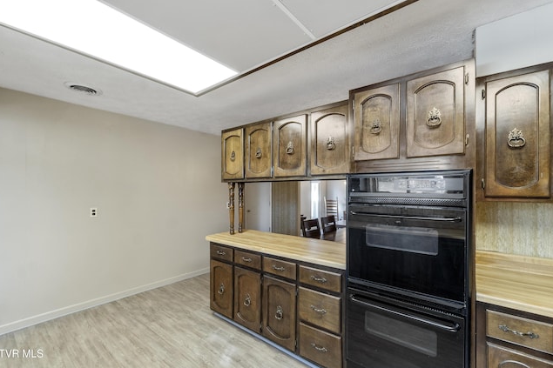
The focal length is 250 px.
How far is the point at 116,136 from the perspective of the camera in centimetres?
335

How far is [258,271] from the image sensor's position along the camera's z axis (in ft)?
7.83

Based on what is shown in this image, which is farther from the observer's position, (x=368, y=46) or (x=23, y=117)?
(x=23, y=117)

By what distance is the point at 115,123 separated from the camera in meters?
3.34

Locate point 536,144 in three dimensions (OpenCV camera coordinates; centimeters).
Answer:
(159, -24, 151)

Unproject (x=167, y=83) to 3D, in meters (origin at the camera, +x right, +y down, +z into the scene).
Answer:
(-1.02, -0.95, 2.32)

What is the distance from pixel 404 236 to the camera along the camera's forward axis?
1.53 m

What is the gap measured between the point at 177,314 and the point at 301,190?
3389 millimetres

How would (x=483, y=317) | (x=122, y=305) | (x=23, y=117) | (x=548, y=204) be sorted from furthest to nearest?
1. (x=122, y=305)
2. (x=23, y=117)
3. (x=548, y=204)
4. (x=483, y=317)

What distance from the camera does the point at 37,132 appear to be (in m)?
2.72

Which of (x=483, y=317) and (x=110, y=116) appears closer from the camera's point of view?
(x=483, y=317)

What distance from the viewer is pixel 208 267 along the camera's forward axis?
445cm

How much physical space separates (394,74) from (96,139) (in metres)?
3.53

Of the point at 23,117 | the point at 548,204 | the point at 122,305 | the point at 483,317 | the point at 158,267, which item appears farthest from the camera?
the point at 158,267

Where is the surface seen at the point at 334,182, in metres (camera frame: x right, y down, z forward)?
(1.72, -0.05, 7.25)

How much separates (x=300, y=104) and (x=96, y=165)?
273cm

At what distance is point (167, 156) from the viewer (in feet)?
12.8

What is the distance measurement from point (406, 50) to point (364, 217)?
1.27 meters

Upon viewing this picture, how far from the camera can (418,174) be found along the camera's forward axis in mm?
1486

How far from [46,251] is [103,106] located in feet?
5.95

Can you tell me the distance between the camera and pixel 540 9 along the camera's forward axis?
4.76ft

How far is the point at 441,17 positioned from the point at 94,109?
146 inches

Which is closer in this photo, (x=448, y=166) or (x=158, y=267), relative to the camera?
(x=448, y=166)
